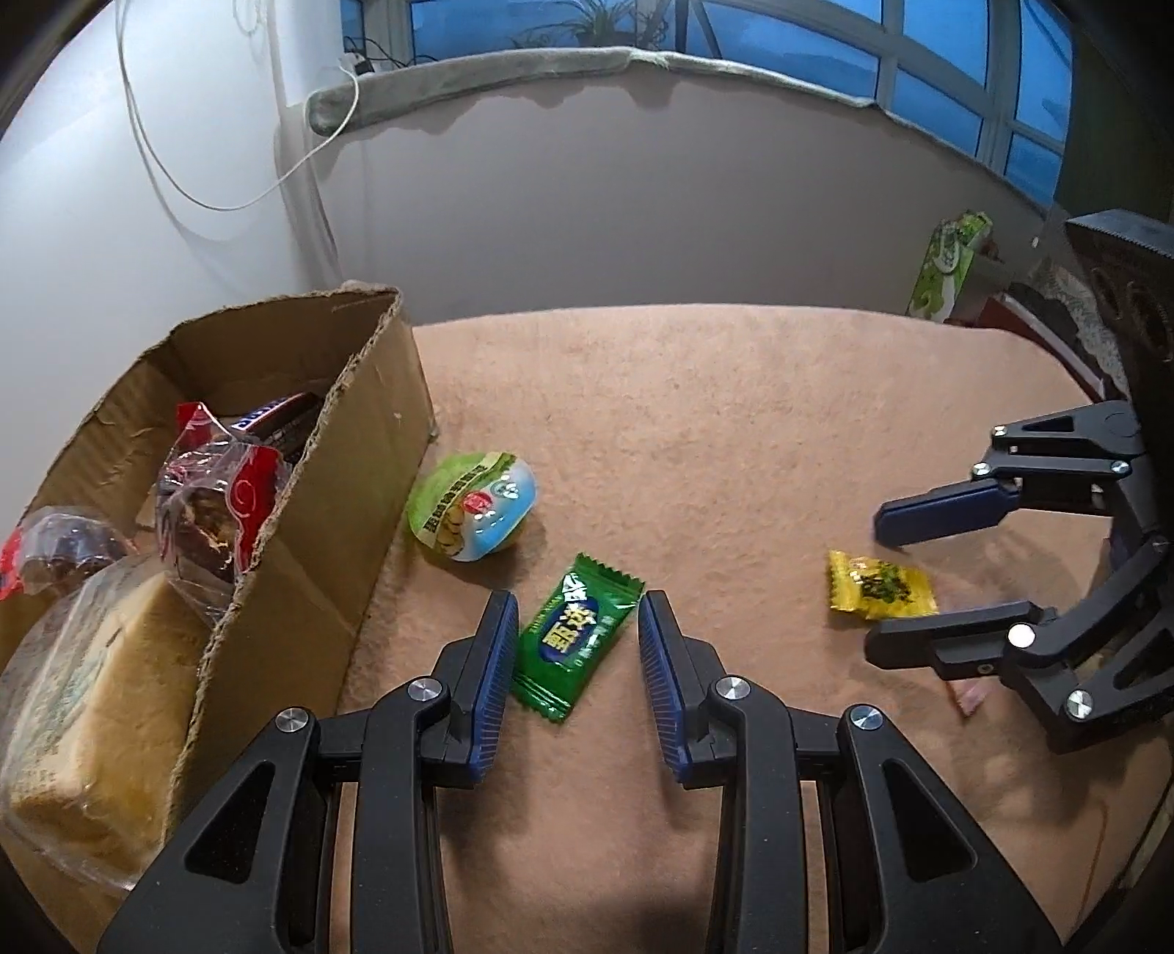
- Assuming the camera doesn't move, which way should the torn cardboard box at (331,529) be pushed sideways so it sits in the horizontal centre of the image?
- right
- For the torn cardboard box at (331,529), the stationary target, which direction must the green candy packet be moved horizontally in the image?
- left
- Is the green candy packet too wide to fit in the gripper, which opens to 5cm? Answer yes or no.
- no
